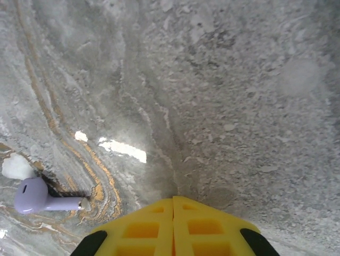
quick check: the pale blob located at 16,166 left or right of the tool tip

left

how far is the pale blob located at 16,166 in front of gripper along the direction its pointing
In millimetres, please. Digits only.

15

